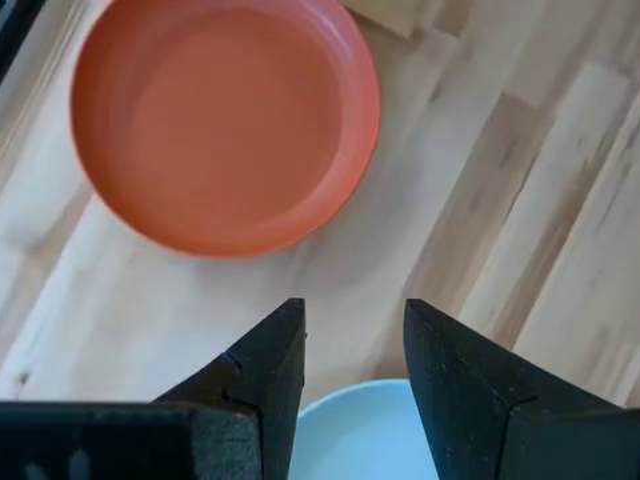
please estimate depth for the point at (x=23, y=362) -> It's 29.9 cm away.
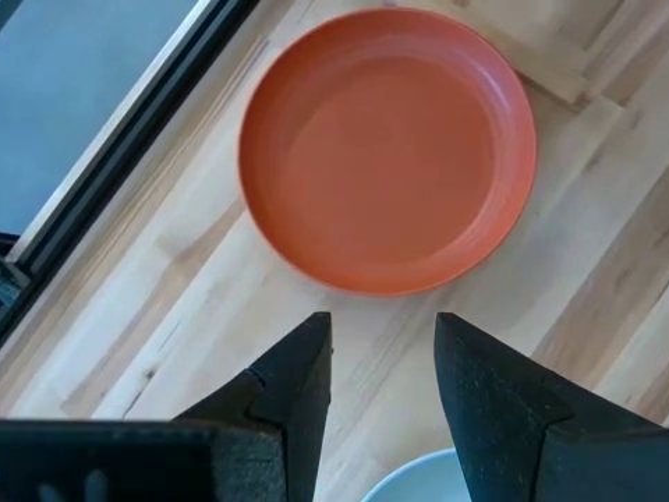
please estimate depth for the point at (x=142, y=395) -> It's 33.7 cm away.
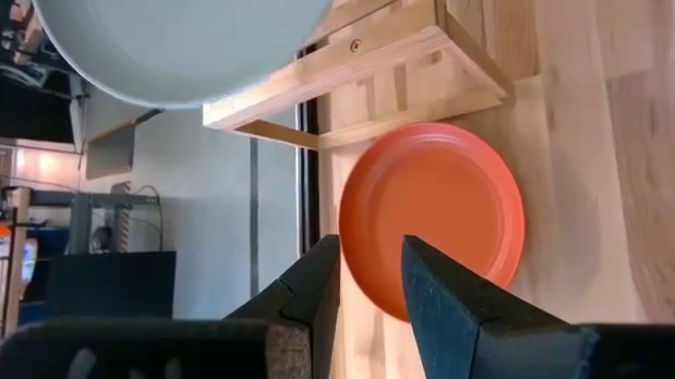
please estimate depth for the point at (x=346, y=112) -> It's 46.1 cm away.
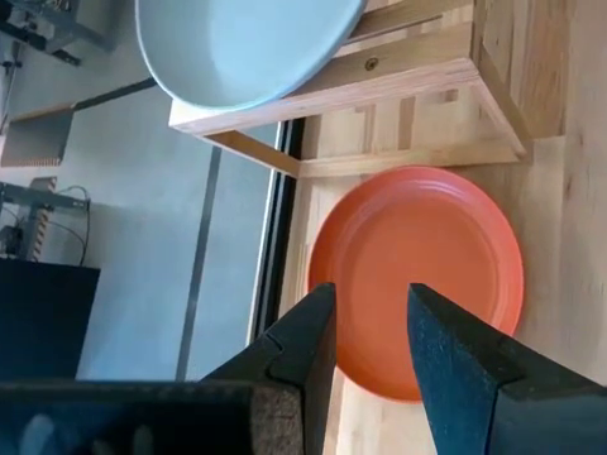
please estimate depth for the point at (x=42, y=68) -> It's 407.5 cm away.
